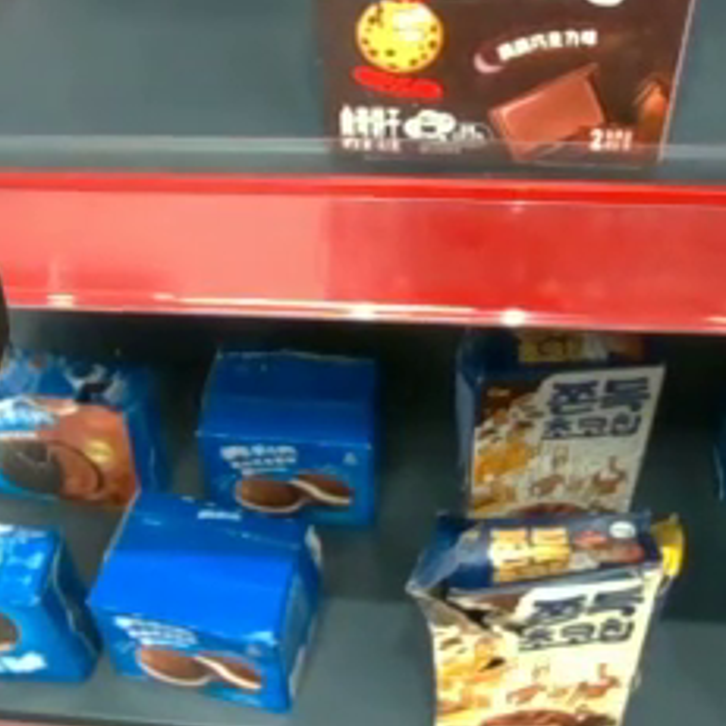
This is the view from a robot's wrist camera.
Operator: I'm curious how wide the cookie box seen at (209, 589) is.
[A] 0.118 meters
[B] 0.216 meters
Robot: A
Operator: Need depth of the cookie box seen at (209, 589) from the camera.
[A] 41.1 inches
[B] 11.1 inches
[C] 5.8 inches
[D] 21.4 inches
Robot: D
